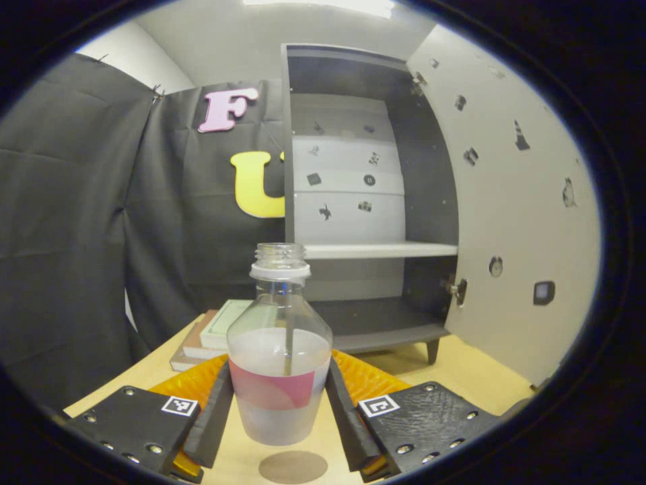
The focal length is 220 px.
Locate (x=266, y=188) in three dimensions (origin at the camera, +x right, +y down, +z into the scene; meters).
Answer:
(-0.216, -0.240, 0.798)

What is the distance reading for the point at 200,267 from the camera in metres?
0.746

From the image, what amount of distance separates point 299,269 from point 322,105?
805mm

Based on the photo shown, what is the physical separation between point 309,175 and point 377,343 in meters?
0.557

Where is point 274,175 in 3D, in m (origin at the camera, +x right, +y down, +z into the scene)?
(-0.184, -0.306, 0.808)

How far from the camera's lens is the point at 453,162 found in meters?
0.398

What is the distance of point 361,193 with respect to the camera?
67.1 cm

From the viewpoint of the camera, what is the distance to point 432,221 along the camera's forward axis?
532 mm

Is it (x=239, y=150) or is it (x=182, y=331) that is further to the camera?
(x=239, y=150)

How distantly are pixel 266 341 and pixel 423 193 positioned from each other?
61.4cm

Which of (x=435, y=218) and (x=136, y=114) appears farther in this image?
(x=136, y=114)

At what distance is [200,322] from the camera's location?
1.694 feet

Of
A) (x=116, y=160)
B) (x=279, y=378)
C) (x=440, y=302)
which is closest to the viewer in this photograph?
(x=279, y=378)

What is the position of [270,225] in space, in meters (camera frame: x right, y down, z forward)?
(-0.199, -0.072, 0.795)

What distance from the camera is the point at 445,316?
435 millimetres

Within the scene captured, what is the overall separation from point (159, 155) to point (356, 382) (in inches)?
44.30

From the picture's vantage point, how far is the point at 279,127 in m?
0.846

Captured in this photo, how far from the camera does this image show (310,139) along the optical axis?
2.136ft

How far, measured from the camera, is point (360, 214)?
0.673m

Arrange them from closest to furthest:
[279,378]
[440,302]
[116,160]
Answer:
1. [279,378]
2. [440,302]
3. [116,160]

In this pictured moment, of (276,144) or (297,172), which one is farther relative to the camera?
(276,144)

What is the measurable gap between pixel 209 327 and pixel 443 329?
56.5 centimetres

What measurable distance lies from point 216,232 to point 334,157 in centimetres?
54.0
